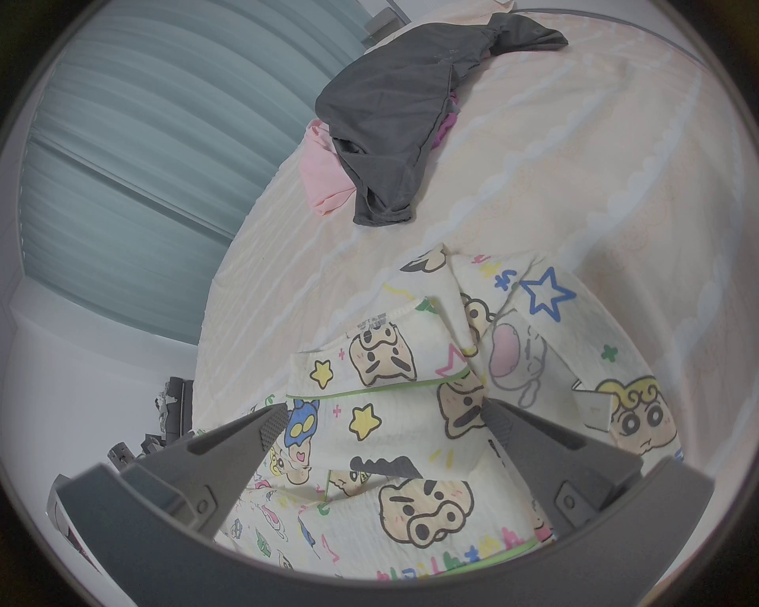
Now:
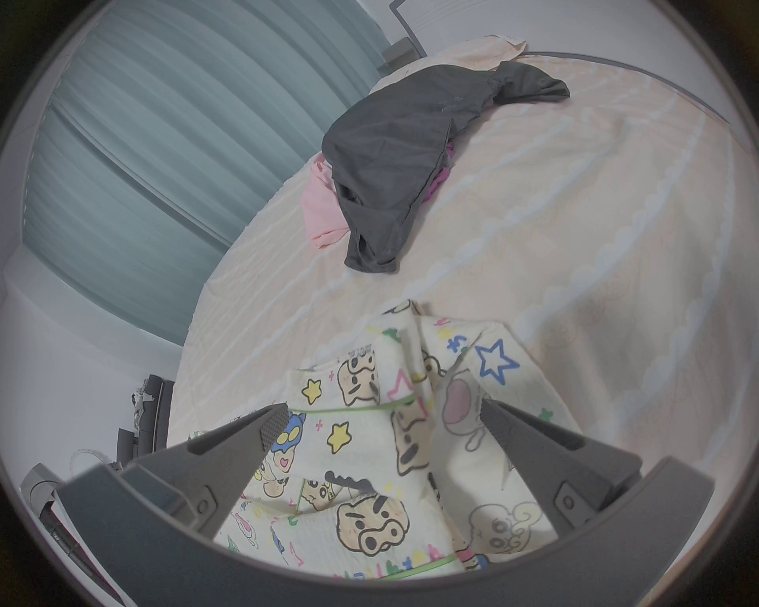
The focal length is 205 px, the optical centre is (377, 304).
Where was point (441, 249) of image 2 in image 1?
[461, 188]
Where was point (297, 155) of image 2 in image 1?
[290, 138]
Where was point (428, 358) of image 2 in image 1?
[472, 302]
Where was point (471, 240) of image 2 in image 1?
[493, 176]
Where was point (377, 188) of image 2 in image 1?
[381, 136]
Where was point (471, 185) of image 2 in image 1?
[482, 126]
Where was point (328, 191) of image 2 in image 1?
[327, 153]
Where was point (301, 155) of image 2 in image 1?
[294, 137]
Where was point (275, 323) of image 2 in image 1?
[285, 299]
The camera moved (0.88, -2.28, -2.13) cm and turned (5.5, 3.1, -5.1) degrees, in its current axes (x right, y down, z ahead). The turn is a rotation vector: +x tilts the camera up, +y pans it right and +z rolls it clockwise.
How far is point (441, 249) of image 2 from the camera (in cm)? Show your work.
Match in image 1: (461, 188)
Lens distortion: too large to triangulate
Depth ≈ 17.8 cm
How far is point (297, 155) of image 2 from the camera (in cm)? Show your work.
Match in image 1: (290, 138)
Lens distortion: too large to triangulate
Depth ≈ 106.8 cm
